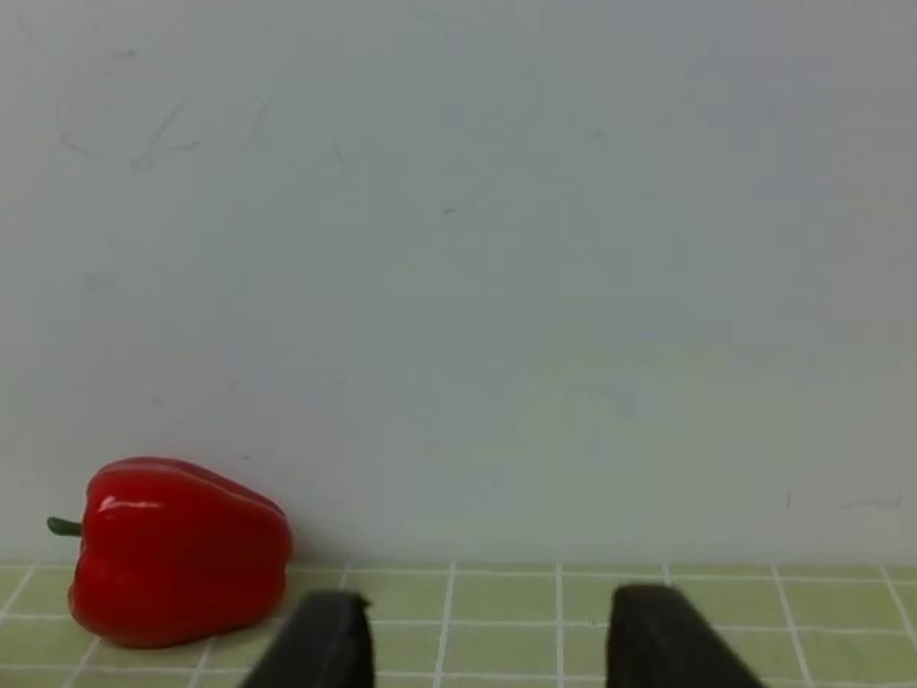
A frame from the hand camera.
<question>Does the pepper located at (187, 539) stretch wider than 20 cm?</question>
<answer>no</answer>
